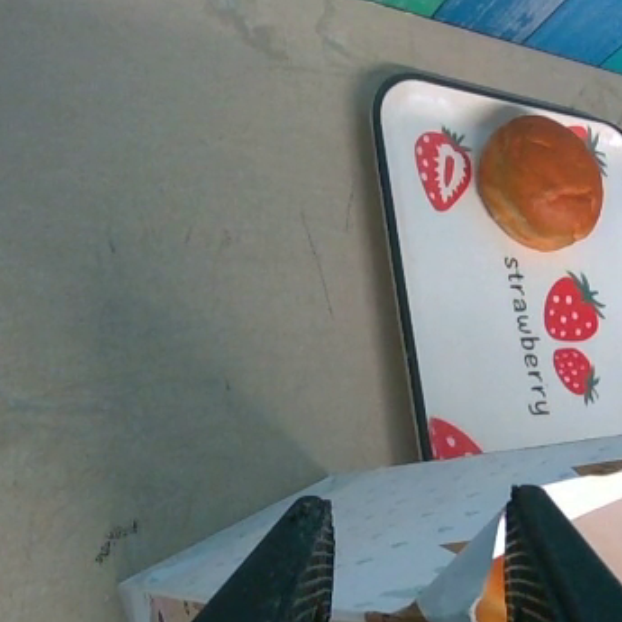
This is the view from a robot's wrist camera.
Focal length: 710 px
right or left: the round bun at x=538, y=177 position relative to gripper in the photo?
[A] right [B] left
A
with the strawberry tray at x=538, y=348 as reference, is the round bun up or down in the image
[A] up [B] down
A
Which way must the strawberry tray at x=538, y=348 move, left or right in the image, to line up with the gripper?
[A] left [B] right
A
